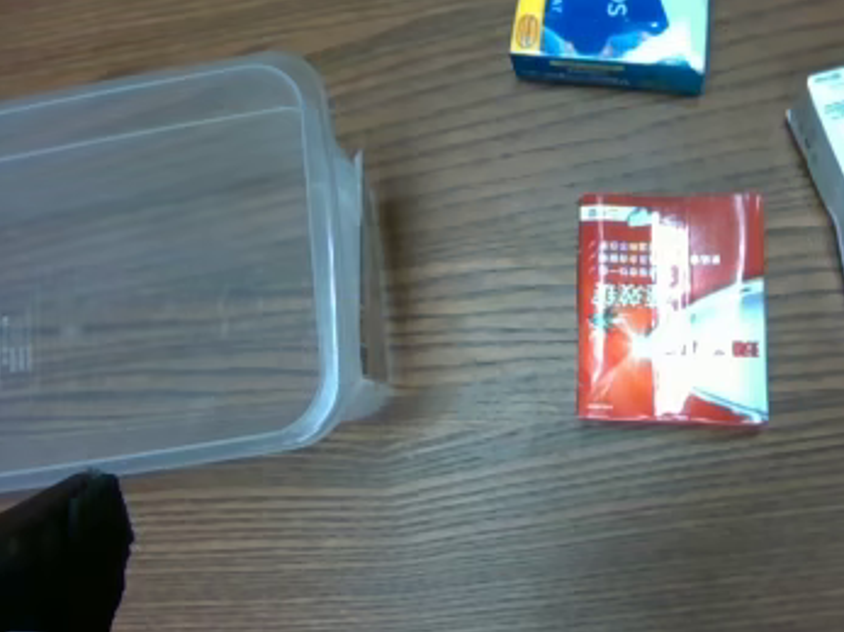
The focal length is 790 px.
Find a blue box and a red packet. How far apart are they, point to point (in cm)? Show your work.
Blue box: pixel (611, 20), depth ≈ 32.9 cm
Red packet: pixel (672, 249), depth ≈ 30.2 cm
Offset across the image ≈ 9.7 cm
Depth offset = 32.9 − 30.2 = 2.7 cm
Straight-line distance = √(offset across the image² + depth offset²) = √(9.7² + 2.7²) = 10.1 cm
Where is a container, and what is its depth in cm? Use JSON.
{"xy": [98, 239], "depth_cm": 37.4}
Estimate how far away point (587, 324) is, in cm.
30.0
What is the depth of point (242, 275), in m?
0.359
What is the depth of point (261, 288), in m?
0.356
